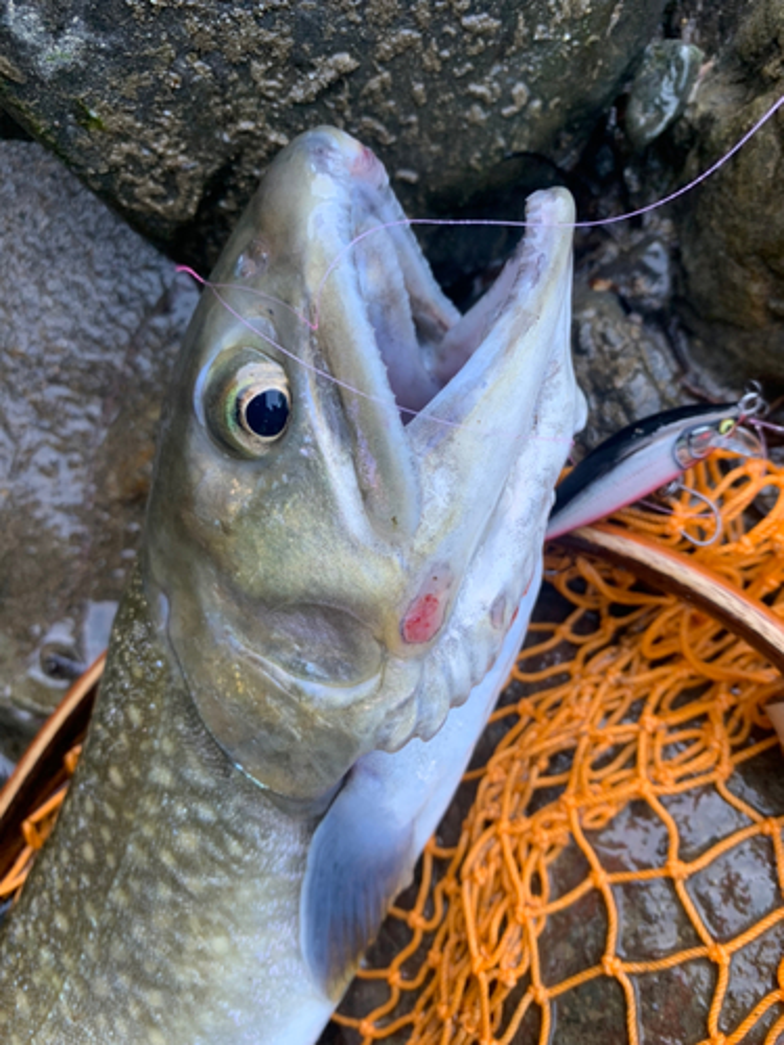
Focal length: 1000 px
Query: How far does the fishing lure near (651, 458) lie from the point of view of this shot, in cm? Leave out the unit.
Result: 18
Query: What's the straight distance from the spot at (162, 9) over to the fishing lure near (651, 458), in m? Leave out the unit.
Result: 0.12
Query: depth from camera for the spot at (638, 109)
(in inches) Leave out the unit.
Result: 8
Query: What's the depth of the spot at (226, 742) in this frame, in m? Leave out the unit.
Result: 0.16
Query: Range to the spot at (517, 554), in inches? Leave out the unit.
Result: 6
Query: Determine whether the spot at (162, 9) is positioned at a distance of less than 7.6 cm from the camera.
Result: no
